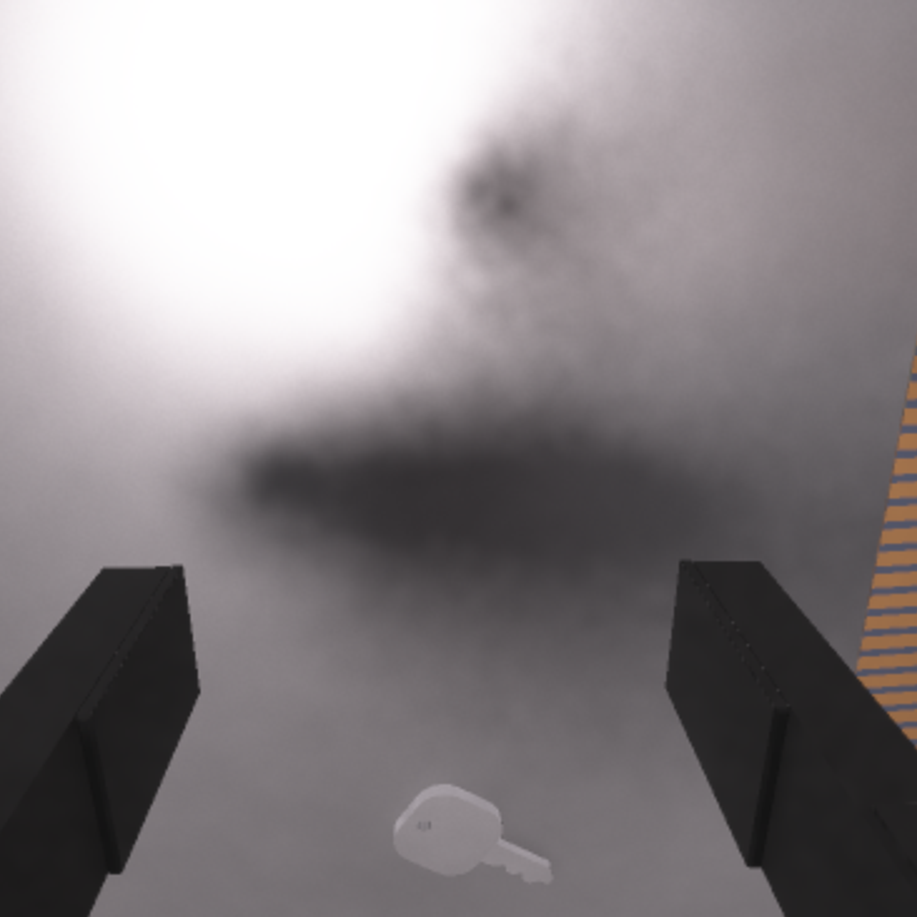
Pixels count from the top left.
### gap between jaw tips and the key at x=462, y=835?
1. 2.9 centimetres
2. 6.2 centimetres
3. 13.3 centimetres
3

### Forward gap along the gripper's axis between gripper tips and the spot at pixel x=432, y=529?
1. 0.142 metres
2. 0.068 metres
2

